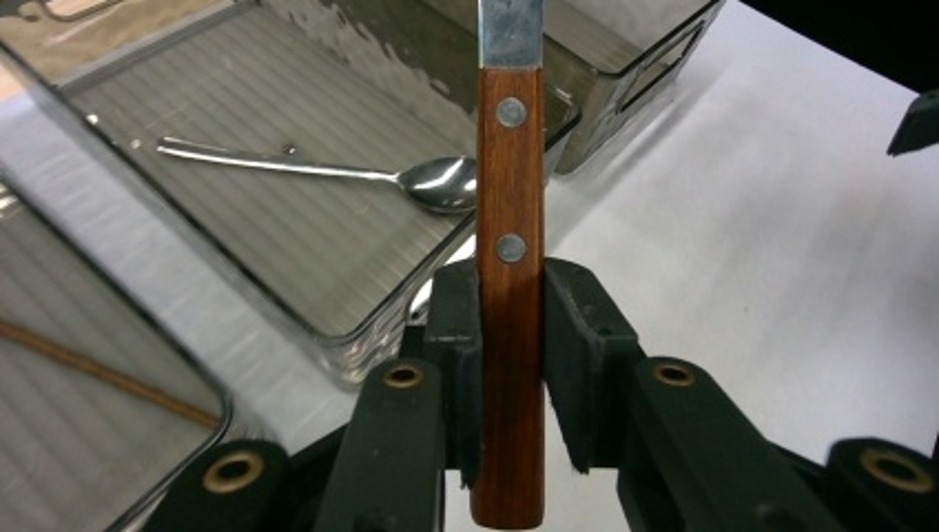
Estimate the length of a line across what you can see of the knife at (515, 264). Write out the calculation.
True size ≈ 1.2 cm
Edges: (477, 264), (543, 264)
Size in pixels = 543 - 477 = 66 px
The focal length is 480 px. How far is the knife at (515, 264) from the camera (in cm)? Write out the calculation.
Depth = focal length * true size / size in pixels = 480 * 1.2 / 66 = 8.7 cm
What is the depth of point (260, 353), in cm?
22.3
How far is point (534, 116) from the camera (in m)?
0.084
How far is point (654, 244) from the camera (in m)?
0.282
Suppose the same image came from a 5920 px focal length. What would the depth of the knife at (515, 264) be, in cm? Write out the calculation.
Depth = focal length * true size / size in pixels = 5920 * 1.2 / 66 = 107.6 cm
